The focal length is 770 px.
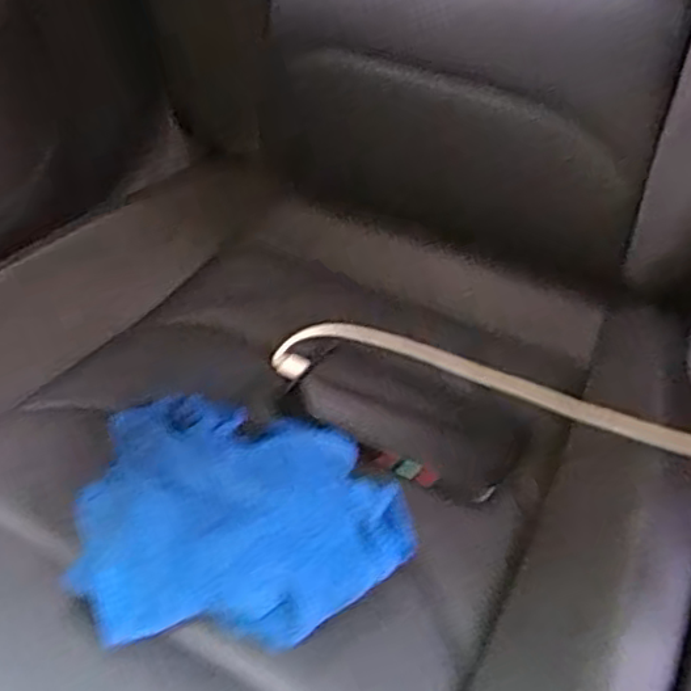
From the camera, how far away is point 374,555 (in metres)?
0.40

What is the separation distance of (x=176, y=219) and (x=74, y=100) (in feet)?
0.45

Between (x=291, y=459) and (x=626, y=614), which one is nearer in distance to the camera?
(x=626, y=614)

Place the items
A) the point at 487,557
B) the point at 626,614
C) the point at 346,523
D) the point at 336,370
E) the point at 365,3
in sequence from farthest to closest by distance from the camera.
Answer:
the point at 336,370 > the point at 365,3 > the point at 487,557 > the point at 346,523 > the point at 626,614

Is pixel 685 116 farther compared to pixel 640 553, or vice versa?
pixel 685 116

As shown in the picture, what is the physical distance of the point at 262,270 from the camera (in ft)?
2.14

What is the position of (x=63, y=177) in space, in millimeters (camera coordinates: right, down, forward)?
(-248, -148, 677)

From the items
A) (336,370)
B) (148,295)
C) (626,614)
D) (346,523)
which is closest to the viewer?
(626,614)

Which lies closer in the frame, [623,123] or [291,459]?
[291,459]

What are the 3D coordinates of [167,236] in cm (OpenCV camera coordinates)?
(-15.5, -9.5, 67.0)

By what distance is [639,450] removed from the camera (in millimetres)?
441

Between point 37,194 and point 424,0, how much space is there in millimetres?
364

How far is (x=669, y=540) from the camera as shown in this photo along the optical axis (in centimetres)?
39.4

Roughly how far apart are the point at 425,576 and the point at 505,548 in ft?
0.17

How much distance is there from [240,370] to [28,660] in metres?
0.25

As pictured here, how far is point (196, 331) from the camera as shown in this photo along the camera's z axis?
0.60m

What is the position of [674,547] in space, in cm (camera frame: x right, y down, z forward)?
(16.8, 10.3, 39.2)

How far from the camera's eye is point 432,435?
739mm

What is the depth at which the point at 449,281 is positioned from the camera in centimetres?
63.7

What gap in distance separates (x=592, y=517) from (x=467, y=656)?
104 millimetres

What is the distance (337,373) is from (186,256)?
212 mm

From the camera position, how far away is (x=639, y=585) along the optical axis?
37.4cm

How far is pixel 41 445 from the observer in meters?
0.49
